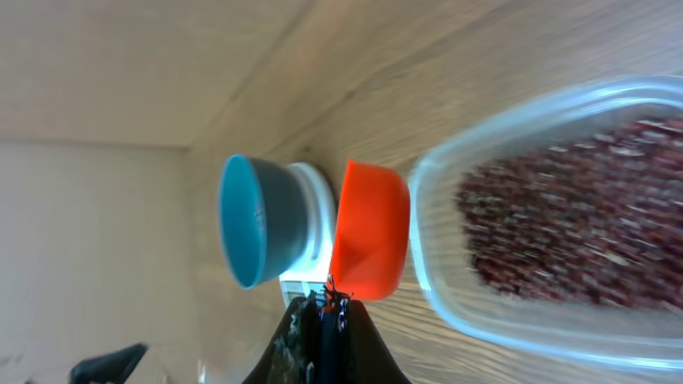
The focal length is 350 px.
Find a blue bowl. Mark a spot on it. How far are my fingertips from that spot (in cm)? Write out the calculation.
Where the fingertips would meet: at (337, 317), depth ≈ 9.5 cm
Blue bowl: at (261, 208), depth ≈ 36.5 cm
Forward = object depth - fingertip depth = 36.5 - 9.5 = 27.0 cm
Right of the fingertips ≈ -8.0 cm
Down from the fingertips ≈ -1.6 cm
Total distance = sqrt(forward^2 + right^2 + down^2) = sqrt(27.0^2 + (-8.0)^2 + (-1.6)^2) = 28.2 cm
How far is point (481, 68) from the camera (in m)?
0.263
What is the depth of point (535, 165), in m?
0.204
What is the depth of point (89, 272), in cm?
95.6
